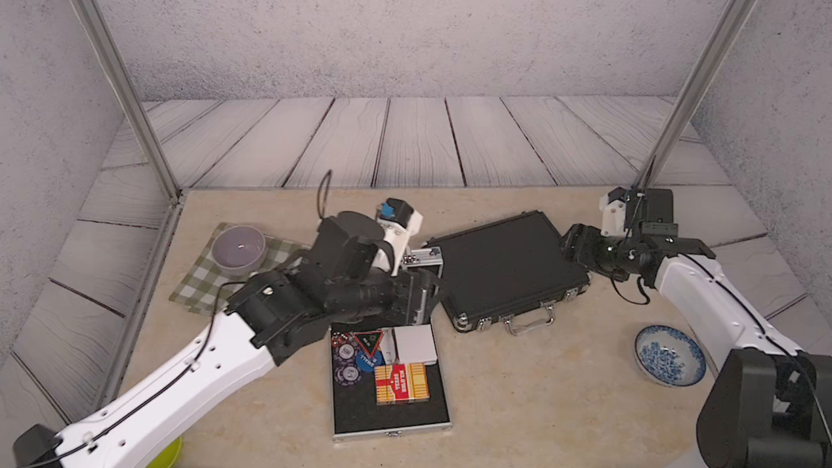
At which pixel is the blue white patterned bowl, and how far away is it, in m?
(660, 355), 0.934 m
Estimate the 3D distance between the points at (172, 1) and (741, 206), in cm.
112.9
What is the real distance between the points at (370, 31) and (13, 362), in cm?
81.7
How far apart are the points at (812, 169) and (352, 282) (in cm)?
76.5
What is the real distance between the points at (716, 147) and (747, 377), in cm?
71.4
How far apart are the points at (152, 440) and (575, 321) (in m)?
0.82
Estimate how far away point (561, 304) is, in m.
1.01
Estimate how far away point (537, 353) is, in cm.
95.2
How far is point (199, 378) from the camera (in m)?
0.44
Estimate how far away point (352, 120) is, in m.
1.13
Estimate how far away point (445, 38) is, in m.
0.98
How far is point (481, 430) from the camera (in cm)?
86.0
